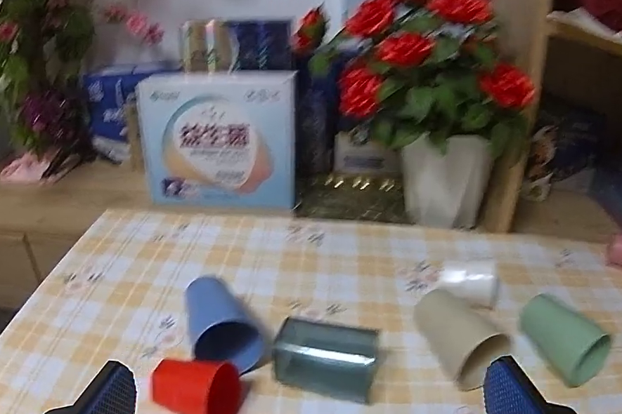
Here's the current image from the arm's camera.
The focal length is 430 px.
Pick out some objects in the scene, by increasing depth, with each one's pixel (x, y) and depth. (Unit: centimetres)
- dark teal transparent cup: [341, 363], 37.0 cm
- green cup: [573, 344], 37.6 cm
- beige cup: [464, 342], 38.3 cm
- blue cup: [221, 329], 44.0 cm
- white cup: [476, 283], 48.5 cm
- light blue white box: [221, 140], 72.2 cm

